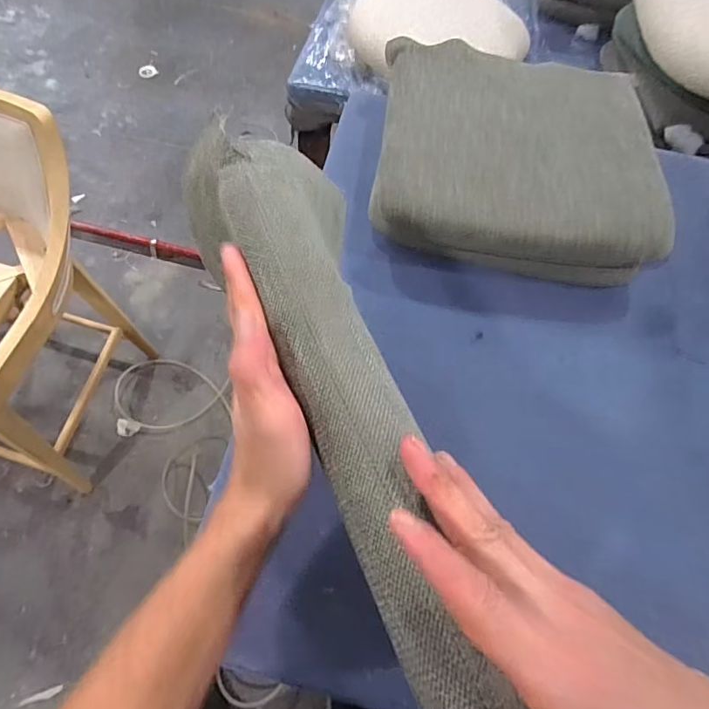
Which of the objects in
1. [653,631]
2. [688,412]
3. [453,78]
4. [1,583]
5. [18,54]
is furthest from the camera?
[18,54]

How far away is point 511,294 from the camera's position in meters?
0.836

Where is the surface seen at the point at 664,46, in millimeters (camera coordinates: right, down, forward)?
(726, -731, 1191)

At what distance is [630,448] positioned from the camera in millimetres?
755

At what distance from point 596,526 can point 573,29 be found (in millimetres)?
1398

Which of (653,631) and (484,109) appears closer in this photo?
(653,631)

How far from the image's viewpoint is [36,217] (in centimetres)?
96.8

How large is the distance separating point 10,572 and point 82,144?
1.549m

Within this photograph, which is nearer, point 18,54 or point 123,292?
point 123,292

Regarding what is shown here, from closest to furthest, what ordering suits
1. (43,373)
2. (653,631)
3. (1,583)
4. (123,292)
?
(653,631)
(1,583)
(43,373)
(123,292)

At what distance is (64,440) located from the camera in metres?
1.156

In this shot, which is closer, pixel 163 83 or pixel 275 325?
pixel 275 325

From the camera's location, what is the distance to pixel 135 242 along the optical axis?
5.517ft

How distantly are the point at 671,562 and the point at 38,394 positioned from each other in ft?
5.151

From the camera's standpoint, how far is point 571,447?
76.0cm

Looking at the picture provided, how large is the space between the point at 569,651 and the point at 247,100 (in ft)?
7.644

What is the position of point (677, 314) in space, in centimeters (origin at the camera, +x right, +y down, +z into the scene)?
(53.0, -7.2, 87.6)

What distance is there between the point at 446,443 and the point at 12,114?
0.936 meters

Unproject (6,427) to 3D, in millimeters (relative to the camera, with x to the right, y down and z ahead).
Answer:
(-667, 138, 926)

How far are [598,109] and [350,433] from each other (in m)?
0.896

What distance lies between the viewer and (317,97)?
126.4 cm

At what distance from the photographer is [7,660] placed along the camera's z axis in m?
1.157

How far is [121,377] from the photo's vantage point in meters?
1.419
